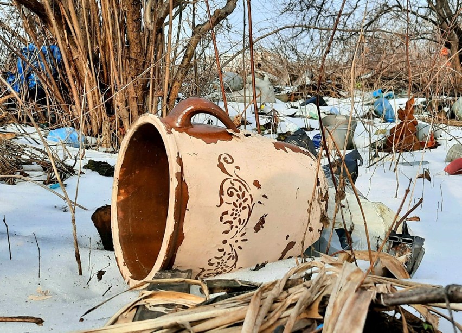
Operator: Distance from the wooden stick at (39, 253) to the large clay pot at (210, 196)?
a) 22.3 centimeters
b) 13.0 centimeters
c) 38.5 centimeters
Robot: c
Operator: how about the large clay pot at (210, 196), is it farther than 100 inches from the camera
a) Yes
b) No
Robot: b
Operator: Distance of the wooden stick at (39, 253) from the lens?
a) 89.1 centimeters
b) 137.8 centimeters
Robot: b
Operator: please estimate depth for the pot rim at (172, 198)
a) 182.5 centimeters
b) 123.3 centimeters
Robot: b
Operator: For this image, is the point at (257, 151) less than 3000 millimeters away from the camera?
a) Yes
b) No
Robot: a
